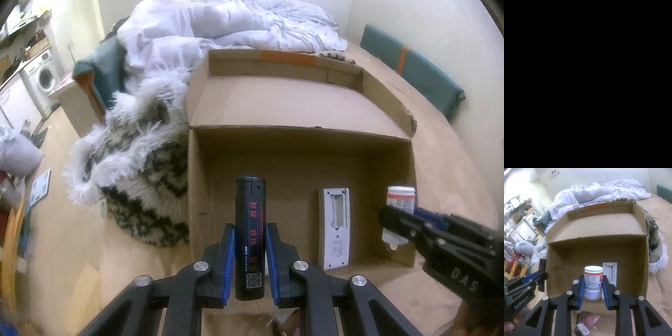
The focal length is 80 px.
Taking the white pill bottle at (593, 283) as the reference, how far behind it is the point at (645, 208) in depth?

Estimated 14.6 in.

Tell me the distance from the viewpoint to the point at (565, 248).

Roughly 10.7 in.

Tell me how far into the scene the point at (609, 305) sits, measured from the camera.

I'd say 2.4 in.

